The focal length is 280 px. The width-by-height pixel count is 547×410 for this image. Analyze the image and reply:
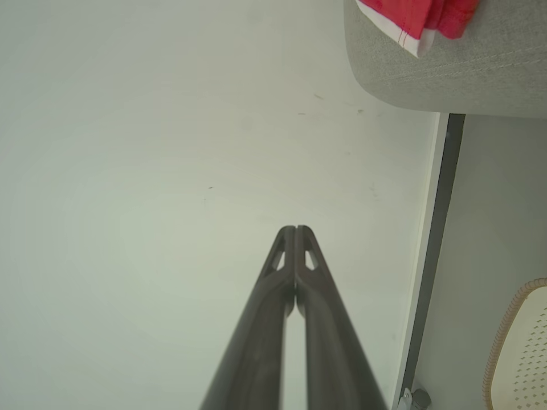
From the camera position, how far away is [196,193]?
65.8cm

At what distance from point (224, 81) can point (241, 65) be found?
4.6 cm

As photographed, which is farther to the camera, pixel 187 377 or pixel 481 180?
pixel 187 377

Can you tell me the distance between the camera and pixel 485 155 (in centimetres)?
53.1

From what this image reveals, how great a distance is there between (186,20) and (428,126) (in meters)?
0.539

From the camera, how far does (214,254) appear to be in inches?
27.92

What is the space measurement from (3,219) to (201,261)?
45.3 cm

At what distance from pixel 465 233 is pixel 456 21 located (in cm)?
58.9

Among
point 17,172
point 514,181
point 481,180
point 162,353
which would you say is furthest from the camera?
point 162,353

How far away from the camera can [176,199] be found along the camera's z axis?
66.3 centimetres

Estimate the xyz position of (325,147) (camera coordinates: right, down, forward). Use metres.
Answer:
(0.117, -0.129, 0.617)

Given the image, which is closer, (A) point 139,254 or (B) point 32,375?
(A) point 139,254

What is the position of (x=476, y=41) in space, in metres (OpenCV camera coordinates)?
(0.132, -0.108, 0.167)

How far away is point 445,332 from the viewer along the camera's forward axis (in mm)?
675

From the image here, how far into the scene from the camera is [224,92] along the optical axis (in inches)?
23.03

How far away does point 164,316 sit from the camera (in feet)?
2.528

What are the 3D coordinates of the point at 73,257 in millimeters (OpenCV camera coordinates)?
(-489, 130, 707)

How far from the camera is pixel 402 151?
616mm

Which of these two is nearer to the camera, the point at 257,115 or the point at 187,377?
the point at 257,115

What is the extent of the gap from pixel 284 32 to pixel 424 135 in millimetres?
369

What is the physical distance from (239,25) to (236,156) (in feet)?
0.809

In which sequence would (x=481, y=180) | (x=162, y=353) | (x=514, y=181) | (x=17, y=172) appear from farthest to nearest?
(x=162, y=353) → (x=17, y=172) → (x=481, y=180) → (x=514, y=181)

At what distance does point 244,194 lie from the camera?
0.657 metres
